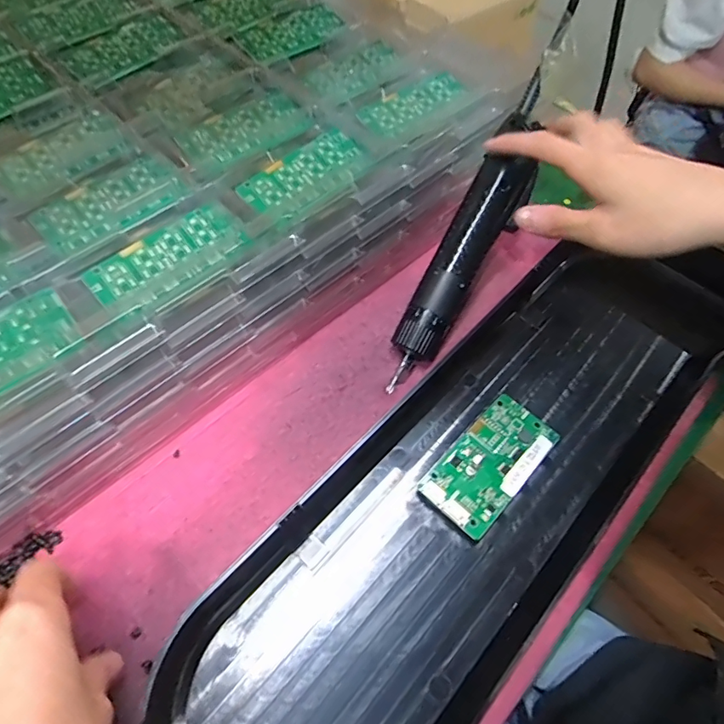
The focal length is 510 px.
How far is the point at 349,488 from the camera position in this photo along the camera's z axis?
32.9 cm

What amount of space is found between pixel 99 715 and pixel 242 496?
136 millimetres

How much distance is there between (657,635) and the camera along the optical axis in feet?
2.925

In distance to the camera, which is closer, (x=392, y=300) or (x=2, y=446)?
(x=2, y=446)

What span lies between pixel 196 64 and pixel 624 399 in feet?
1.414

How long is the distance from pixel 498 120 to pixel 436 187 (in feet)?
0.223

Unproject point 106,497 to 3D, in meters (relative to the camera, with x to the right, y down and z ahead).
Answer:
(-0.159, 0.084, 0.325)

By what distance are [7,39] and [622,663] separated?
723 millimetres

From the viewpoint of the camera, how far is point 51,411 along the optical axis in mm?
271

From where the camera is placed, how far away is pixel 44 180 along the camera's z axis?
1.201 feet

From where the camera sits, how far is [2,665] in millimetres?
192

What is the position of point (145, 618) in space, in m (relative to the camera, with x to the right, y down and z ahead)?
(-0.121, 0.143, 0.290)

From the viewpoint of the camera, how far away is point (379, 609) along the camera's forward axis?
29.2 centimetres

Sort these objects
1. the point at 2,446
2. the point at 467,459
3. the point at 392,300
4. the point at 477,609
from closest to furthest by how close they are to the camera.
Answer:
the point at 2,446, the point at 477,609, the point at 467,459, the point at 392,300

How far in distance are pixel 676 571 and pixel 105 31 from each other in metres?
0.964

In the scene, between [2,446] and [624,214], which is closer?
[2,446]

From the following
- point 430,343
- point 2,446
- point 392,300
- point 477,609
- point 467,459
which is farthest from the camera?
point 392,300

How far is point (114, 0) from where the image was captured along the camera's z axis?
18.46 inches

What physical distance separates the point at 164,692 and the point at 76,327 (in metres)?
0.200

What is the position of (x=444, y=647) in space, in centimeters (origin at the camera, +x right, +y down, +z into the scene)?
(4.6, 15.8, 28.2)

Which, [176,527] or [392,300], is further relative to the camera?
[392,300]

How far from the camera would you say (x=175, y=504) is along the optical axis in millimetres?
323

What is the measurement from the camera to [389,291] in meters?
0.412
